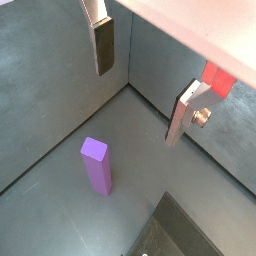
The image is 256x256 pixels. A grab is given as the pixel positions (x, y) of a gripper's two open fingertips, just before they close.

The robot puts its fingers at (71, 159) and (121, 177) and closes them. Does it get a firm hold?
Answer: Yes

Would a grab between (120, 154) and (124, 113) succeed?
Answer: No

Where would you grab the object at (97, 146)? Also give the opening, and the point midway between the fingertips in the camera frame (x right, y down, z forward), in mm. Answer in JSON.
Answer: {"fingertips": [[88, 186], [105, 142]], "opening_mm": 57, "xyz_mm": [-41, 38, 235]}

